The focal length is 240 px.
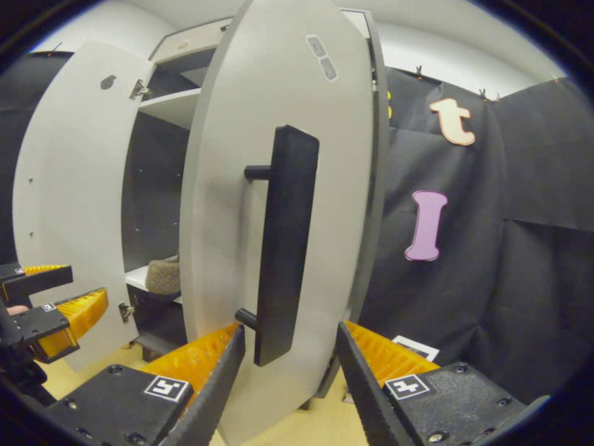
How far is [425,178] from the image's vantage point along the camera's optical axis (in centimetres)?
76.5

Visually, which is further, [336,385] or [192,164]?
[336,385]

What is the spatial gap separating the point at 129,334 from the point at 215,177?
56.7 cm

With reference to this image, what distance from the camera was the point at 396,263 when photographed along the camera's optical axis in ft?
2.669

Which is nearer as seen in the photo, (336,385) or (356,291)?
(356,291)

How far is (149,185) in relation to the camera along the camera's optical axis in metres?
0.495

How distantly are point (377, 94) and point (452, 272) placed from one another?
811 mm

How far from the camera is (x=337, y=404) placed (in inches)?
15.99

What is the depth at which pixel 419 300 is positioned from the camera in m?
0.792

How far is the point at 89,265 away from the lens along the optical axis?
0.306m

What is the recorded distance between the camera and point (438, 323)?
76.7cm

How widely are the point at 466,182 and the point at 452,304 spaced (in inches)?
22.21

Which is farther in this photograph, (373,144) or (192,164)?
(373,144)

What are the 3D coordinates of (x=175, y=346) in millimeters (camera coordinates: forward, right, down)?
(432, -298, 342)

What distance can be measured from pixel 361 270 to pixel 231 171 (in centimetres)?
23.8

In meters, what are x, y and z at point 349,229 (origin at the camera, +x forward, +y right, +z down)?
(0.269, 0.063, 0.009)

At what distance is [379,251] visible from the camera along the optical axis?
32.53 inches
